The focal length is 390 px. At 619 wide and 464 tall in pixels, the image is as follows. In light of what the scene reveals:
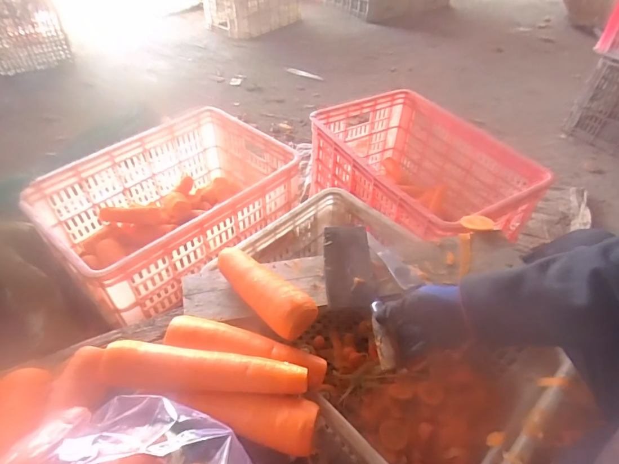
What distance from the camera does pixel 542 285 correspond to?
1.326ft

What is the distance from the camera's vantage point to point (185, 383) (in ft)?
1.538

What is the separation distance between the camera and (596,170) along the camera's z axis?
1.348 metres

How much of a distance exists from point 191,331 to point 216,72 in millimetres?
1685

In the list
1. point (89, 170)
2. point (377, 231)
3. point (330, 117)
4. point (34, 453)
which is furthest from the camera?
point (330, 117)

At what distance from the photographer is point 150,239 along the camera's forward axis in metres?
0.983

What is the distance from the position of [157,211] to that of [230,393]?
2.022 ft

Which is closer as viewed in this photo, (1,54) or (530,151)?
(530,151)

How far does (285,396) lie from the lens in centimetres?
46.4

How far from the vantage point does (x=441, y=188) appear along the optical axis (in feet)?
3.600

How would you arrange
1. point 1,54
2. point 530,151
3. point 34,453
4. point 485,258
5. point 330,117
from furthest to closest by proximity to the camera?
point 1,54 → point 530,151 → point 330,117 → point 485,258 → point 34,453

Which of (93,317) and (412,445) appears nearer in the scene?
(412,445)

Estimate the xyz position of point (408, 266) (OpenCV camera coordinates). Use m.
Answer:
(0.162, 0.056, 0.638)

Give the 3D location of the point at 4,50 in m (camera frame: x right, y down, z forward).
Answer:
(-1.332, -0.790, 1.704)

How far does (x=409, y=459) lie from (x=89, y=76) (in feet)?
6.694

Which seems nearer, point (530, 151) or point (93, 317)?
point (93, 317)

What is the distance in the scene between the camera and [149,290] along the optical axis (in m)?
0.757

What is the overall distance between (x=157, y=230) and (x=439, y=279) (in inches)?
26.96

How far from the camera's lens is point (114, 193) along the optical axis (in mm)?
976

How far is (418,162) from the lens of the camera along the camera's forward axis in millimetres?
1207

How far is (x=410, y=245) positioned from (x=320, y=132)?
17.81 inches

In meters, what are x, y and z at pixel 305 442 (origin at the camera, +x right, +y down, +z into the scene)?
(-0.004, 0.234, 0.433)

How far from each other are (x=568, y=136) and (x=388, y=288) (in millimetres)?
1276
